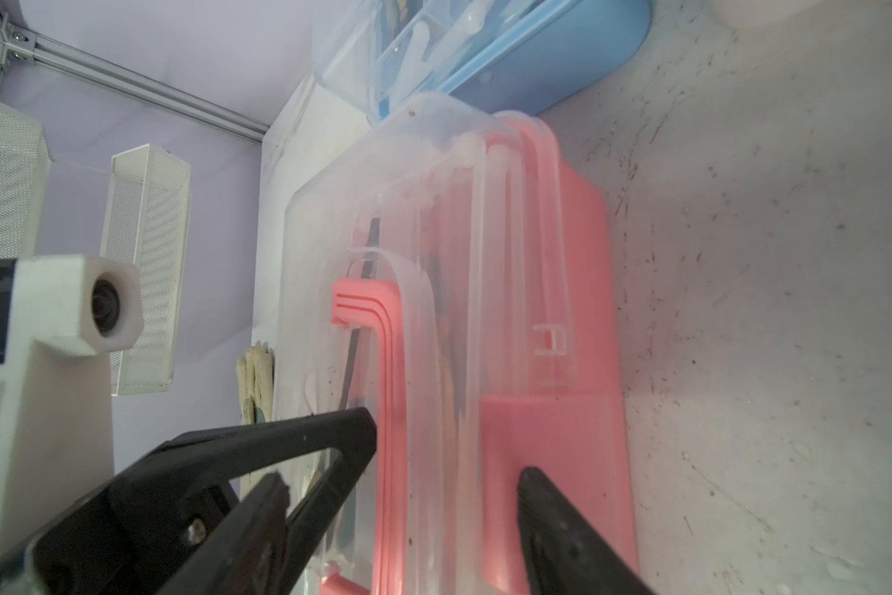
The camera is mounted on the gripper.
the pink handle at 367,300 observed depth (centimeters):
15
left or right the pink handle at 367,300:
left
Gripper-view vertical move to the pink handle at 367,300:
up
